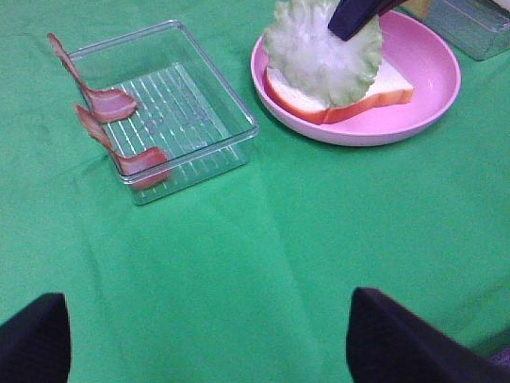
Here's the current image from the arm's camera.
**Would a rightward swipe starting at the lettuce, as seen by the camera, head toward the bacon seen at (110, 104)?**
no

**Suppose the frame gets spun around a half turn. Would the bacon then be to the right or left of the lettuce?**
right

